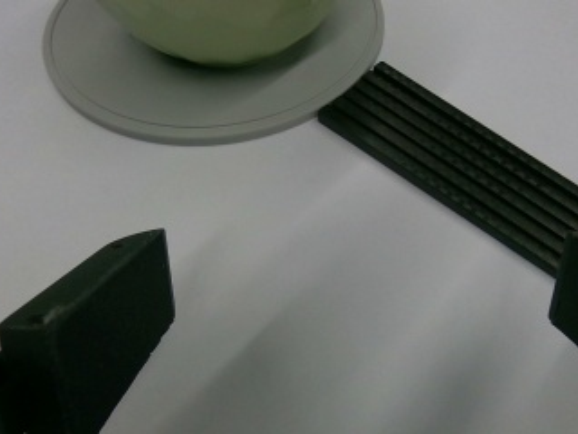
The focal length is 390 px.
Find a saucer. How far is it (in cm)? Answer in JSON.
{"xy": [215, 109], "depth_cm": 15.6}
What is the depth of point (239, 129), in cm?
15.2
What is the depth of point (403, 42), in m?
0.185
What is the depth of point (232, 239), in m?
0.133
